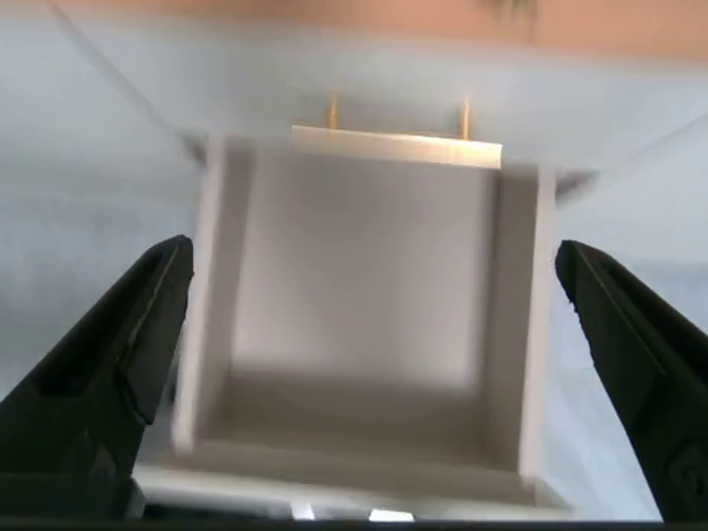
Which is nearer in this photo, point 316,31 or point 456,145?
point 316,31

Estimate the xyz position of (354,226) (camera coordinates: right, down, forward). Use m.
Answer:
(0.000, -0.051, 0.635)

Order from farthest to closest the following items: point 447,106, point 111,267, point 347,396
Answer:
point 111,267, point 347,396, point 447,106

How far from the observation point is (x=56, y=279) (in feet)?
3.283

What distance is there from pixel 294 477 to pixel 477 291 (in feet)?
1.056

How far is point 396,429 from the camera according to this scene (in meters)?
0.633

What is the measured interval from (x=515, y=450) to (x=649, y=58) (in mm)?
407

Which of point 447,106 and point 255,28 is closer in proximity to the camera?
point 255,28

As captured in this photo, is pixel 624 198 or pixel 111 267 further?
pixel 111 267

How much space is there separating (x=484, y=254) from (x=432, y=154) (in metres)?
0.297

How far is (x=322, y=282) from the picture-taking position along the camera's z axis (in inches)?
24.93

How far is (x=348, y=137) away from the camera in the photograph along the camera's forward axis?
1.208ft

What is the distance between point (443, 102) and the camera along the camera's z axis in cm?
30.7

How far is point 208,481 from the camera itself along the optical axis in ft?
1.462

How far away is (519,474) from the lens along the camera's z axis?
0.495 metres

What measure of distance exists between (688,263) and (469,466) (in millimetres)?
668

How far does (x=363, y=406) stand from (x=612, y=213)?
1.267 ft

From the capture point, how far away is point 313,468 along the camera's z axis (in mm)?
494

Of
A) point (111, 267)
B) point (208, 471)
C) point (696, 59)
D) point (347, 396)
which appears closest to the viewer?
point (696, 59)

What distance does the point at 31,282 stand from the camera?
1.000 meters

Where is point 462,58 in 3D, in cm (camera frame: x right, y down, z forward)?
(5.6, -10.7, 25.1)

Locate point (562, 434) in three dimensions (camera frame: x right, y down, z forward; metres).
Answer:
(0.425, 0.345, 0.994)

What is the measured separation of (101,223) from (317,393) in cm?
65.8
